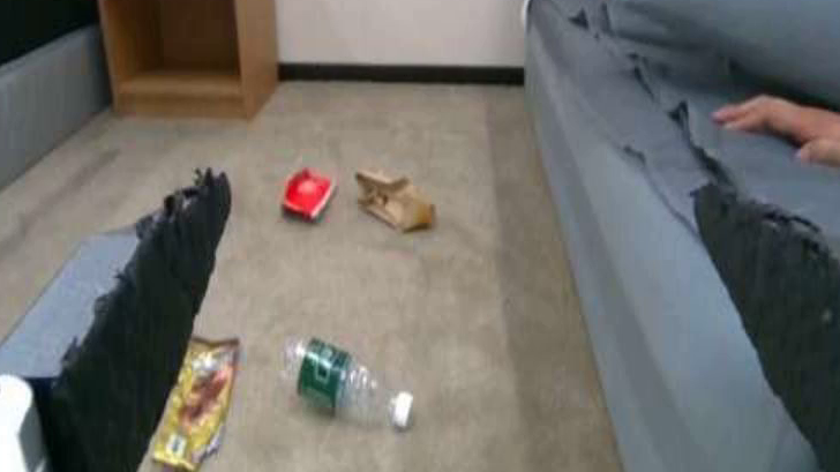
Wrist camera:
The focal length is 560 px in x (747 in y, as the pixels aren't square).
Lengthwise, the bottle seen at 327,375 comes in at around 174 mm.
